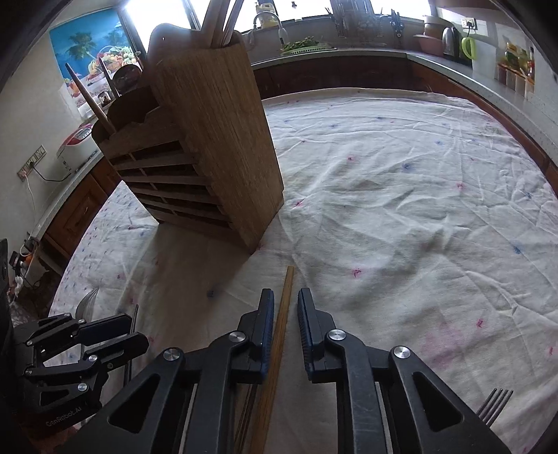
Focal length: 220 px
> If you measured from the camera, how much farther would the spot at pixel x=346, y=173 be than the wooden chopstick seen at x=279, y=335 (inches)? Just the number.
2.8
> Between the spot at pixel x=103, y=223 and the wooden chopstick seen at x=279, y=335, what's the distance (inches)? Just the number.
13.9
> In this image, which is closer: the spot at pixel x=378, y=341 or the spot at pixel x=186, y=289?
spot at pixel x=378, y=341
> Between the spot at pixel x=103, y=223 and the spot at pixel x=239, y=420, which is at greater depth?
spot at pixel x=103, y=223
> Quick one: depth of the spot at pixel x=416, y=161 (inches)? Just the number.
6.9
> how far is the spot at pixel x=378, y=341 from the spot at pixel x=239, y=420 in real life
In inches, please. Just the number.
3.5
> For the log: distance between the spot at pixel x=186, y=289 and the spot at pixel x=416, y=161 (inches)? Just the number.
9.5
